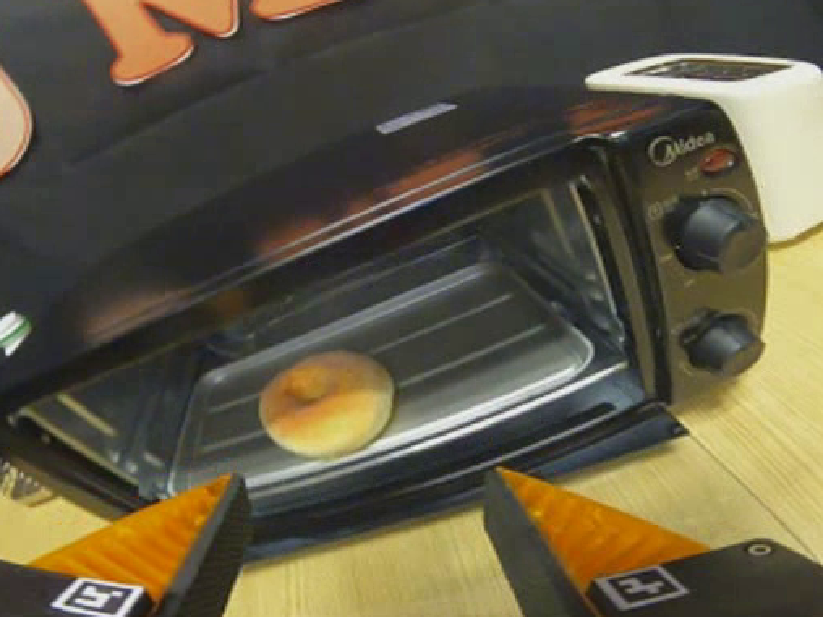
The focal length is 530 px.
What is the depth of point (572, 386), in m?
0.214
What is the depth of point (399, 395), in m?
0.265
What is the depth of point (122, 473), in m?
0.254
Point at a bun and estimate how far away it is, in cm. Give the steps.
Pixel: (324, 404)
Endpoints: (263, 429), (393, 382)
Span in the image = sqrt((393 - 263)^2 + (429 - 382)^2) = 138 px
Real span ≈ 7.0 cm
Depth = focal length * real span / span in the image = 530 * 7.0 / 138 = 26.9 cm
